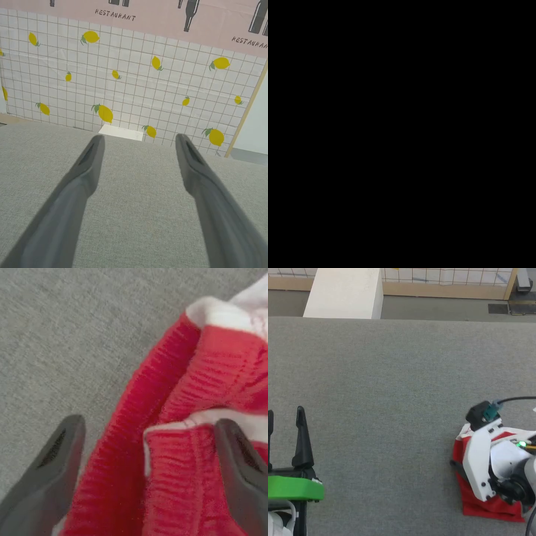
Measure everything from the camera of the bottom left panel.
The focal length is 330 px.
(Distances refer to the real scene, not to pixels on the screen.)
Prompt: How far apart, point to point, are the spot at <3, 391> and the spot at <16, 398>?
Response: 0.8 centimeters.

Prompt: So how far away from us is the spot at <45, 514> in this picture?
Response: 7.5 centimeters.

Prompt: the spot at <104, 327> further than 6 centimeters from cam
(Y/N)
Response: Y.

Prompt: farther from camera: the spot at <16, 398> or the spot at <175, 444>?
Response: The spot at <16, 398>.

